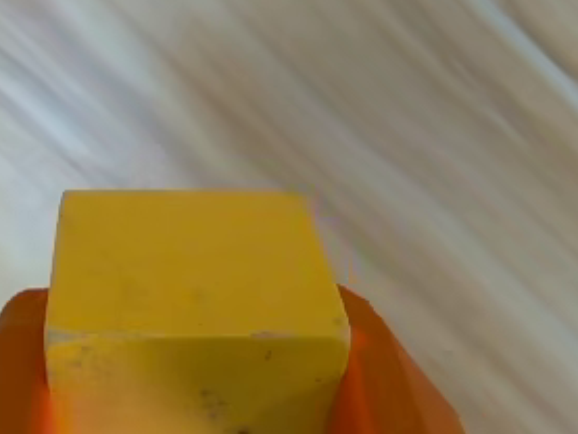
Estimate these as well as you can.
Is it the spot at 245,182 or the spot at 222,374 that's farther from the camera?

the spot at 245,182

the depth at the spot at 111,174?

26.8 centimeters

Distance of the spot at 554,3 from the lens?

26.7 centimeters

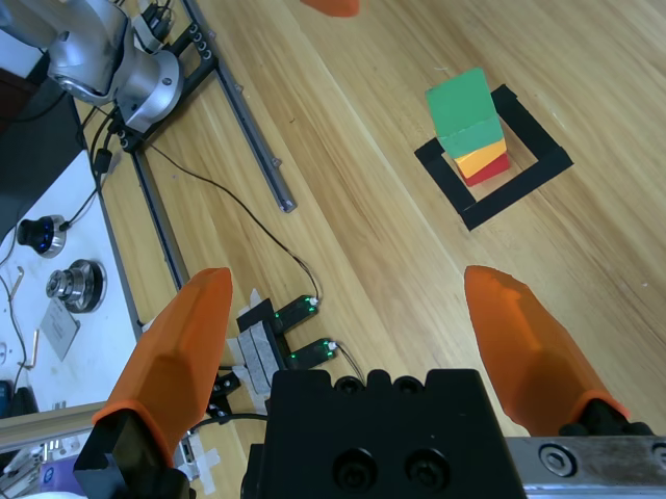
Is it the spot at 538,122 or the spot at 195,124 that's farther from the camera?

the spot at 195,124

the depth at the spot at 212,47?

57.2 centimeters

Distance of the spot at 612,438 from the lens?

7.5 centimeters

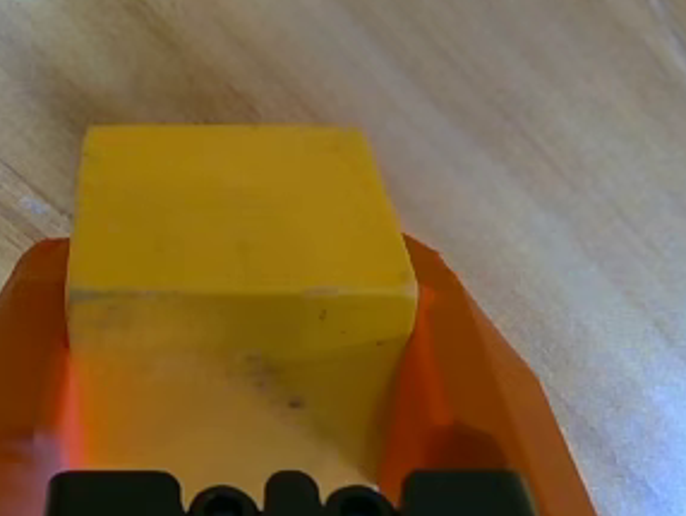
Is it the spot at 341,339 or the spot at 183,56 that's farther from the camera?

the spot at 183,56

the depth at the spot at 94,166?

12.6 centimeters

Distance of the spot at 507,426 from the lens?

10.6 centimeters

